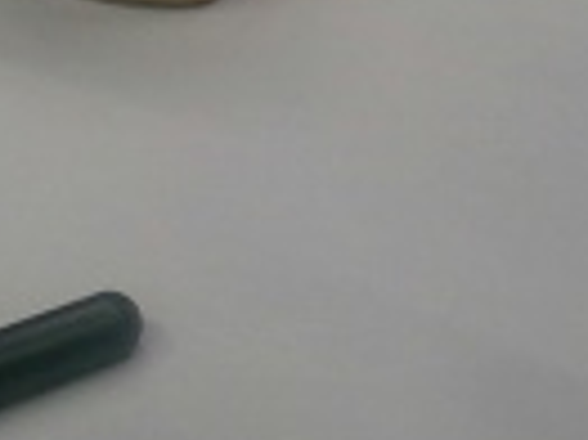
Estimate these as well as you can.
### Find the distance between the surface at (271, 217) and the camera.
0.197 m

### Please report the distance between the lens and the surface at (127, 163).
0.210 m

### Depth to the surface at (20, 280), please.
0.186 m

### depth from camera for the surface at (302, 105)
0.224 m

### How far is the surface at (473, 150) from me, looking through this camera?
0.211 m

